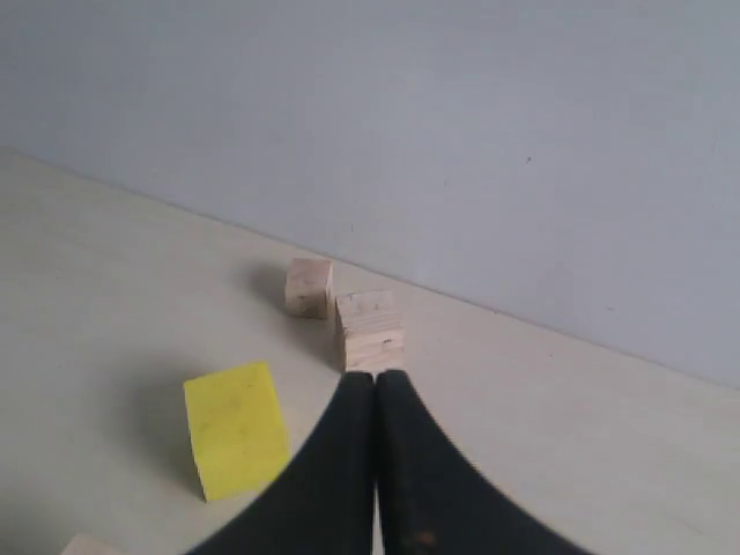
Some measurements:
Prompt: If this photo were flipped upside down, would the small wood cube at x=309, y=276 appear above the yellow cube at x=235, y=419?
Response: No.

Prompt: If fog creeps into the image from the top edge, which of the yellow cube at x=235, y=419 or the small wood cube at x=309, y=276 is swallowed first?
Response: The small wood cube.

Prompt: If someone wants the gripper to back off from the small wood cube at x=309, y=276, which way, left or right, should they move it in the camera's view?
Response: Right.

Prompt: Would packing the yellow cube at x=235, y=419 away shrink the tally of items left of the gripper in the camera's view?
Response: Yes.

